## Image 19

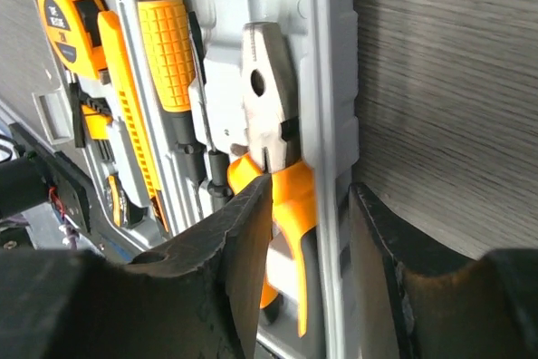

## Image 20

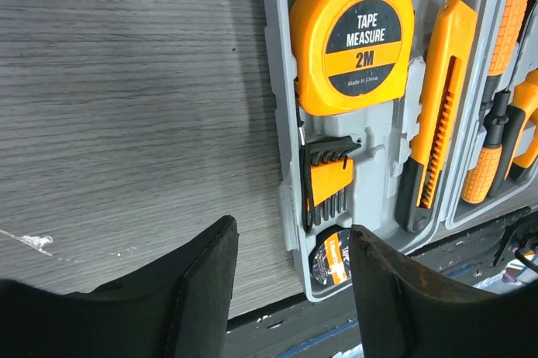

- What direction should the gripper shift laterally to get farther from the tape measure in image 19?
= right
